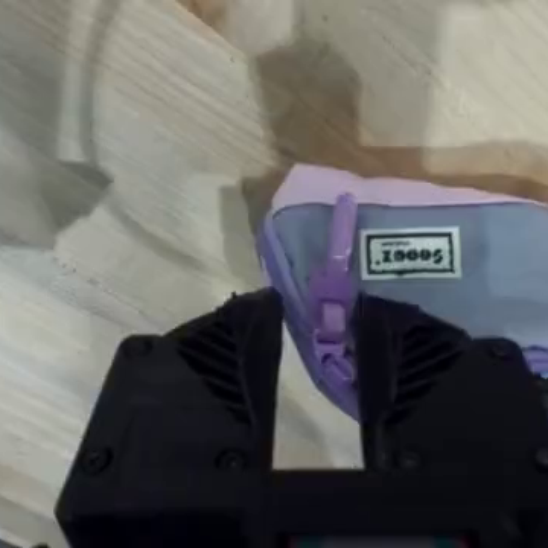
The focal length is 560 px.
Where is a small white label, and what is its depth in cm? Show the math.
Pixel: (402, 251)
Edges: (359, 254), (458, 252)
Size in pixels = sqrt((458 - 359)^2 + (254 - 252)^2) = 99 px
Actual size: about 3.9 cm
Depth = focal length * actual size / size in pixels = 560 * 3.9 / 99 = 22.1 cm
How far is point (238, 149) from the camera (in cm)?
25.3
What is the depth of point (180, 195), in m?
0.263
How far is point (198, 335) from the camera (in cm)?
16.3
